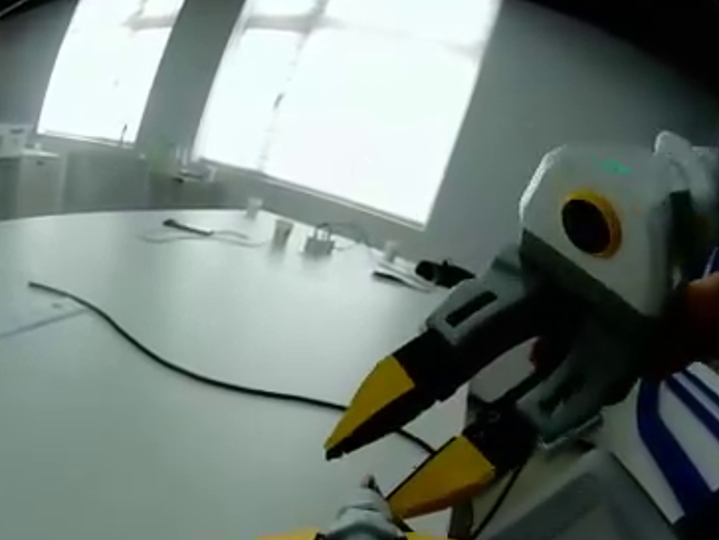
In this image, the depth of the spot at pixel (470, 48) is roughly 2.31 metres.
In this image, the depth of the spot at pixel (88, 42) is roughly 3.17 metres.
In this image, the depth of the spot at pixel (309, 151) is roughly 2.70 metres.
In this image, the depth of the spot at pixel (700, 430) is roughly 1.19 metres.
